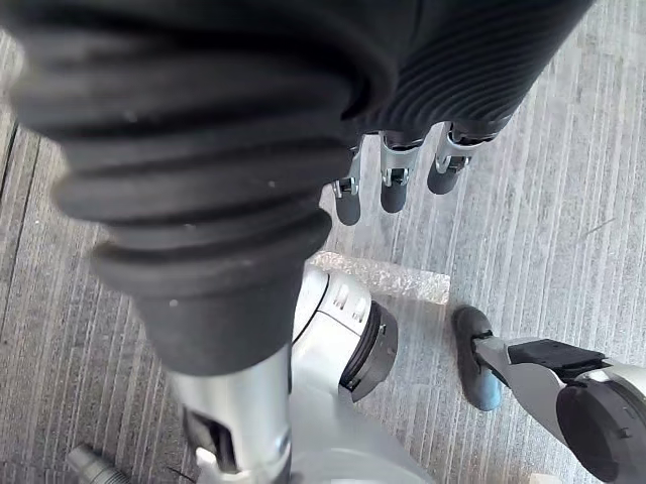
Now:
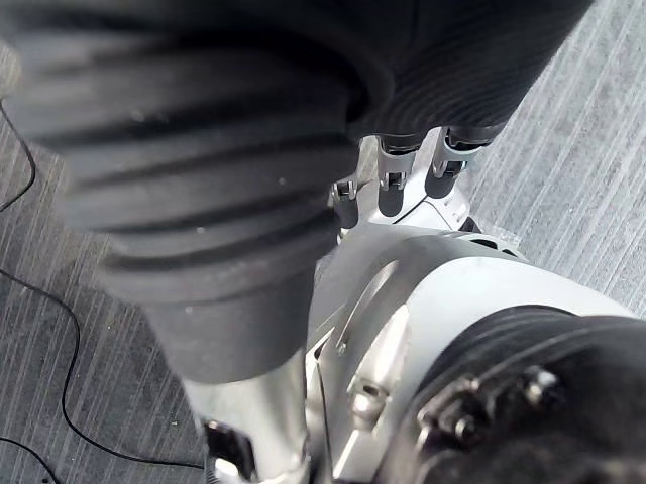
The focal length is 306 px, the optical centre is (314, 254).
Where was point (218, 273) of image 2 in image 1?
moved
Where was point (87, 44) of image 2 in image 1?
on the gripper
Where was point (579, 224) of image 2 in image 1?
[497, 249]
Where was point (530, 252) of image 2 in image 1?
[463, 287]
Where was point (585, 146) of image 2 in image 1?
[478, 180]
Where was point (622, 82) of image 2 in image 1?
hidden
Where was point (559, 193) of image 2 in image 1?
[469, 226]
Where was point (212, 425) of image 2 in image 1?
on the gripper
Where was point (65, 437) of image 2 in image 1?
out of view
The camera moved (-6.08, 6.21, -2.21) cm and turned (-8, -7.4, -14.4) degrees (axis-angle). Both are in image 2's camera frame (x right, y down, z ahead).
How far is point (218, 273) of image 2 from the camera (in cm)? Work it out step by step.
Same point in image 1: it moved, so can't triangulate
Depth ~ 5.0 cm
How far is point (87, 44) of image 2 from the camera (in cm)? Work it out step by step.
Same point in image 1: it moves with the camera, so can't triangulate
Depth ~ 3.8 cm
